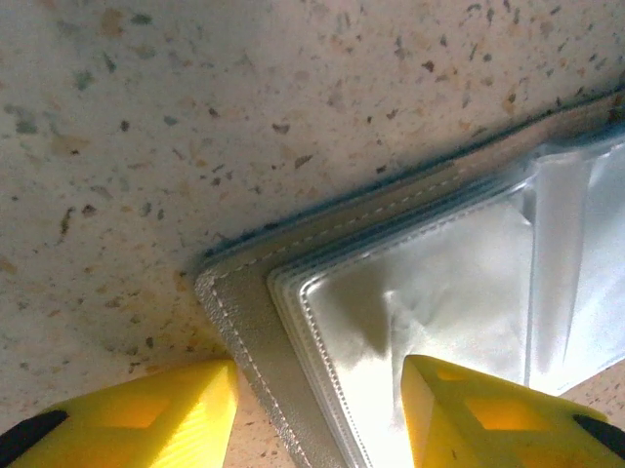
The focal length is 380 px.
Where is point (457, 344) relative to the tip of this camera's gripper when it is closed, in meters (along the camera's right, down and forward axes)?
(0.038, -0.004, 0.010)

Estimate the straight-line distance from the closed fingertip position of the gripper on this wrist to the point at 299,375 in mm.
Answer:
6

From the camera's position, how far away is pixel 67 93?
5.6 cm

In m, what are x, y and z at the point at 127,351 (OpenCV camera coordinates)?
(-0.039, 0.025, 0.080)

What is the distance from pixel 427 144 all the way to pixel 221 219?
4.6 centimetres

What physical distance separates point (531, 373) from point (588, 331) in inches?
0.91

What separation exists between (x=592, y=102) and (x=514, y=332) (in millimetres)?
64

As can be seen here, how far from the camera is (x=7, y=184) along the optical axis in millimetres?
59

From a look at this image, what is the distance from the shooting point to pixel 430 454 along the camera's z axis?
0.071m

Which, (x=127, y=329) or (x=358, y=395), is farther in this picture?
(x=358, y=395)

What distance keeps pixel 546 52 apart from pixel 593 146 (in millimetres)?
25

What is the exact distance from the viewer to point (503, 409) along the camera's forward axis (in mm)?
68

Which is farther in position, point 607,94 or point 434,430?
point 607,94

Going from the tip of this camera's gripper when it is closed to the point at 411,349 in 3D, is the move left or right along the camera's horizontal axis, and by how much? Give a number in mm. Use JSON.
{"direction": "right", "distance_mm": 24}

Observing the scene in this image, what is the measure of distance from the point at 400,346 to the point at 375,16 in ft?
0.243

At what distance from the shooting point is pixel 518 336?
0.111 m

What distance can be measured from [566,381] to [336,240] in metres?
0.114

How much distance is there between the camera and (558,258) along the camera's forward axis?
0.100 metres

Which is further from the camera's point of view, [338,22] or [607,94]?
[607,94]

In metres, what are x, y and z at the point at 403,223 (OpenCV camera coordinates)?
(0.020, -0.002, 0.084)

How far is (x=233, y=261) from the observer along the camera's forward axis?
0.077 m

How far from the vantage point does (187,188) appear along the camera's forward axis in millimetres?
69

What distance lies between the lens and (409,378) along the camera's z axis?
0.084 metres

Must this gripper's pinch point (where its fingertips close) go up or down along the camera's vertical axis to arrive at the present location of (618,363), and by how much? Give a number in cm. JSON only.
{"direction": "down", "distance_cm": 2.1}

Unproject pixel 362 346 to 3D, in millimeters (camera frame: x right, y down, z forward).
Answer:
(12, 27, 92)
